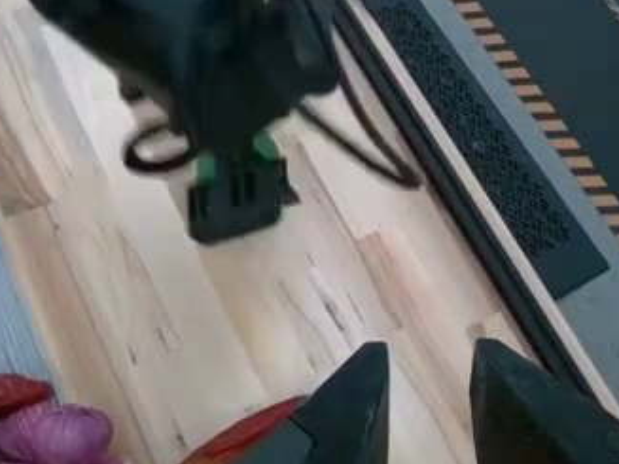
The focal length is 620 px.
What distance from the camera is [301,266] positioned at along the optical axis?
1.787ft

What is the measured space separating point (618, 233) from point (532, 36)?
64.8 cm

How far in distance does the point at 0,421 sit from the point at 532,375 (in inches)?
18.11

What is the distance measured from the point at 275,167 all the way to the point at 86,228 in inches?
9.97

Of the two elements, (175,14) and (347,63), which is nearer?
(175,14)

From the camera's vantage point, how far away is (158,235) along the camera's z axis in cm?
54.5

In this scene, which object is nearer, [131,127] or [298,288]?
[298,288]

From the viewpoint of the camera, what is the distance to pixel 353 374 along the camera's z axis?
0.088m

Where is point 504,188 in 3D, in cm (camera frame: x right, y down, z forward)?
(29.9, -6.6, 91.6)

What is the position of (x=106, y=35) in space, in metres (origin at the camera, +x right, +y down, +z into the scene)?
(-0.086, -0.084, 0.276)

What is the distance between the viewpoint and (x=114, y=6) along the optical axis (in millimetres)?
268

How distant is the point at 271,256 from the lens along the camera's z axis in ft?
1.791

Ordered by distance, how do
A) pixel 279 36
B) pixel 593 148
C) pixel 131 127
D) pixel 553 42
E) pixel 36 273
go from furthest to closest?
pixel 553 42 > pixel 593 148 > pixel 131 127 > pixel 36 273 > pixel 279 36

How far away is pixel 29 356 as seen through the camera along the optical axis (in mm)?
494

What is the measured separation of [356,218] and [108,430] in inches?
10.88

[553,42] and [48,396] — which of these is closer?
[48,396]

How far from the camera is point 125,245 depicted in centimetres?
53.9

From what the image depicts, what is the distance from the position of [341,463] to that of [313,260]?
0.484m

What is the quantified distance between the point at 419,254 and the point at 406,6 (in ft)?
2.092

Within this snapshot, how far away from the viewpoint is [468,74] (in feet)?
3.277

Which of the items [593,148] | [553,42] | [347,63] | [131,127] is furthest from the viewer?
[553,42]

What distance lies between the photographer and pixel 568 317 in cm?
141.5

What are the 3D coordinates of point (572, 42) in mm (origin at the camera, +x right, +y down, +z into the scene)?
(785, -564, 1776)
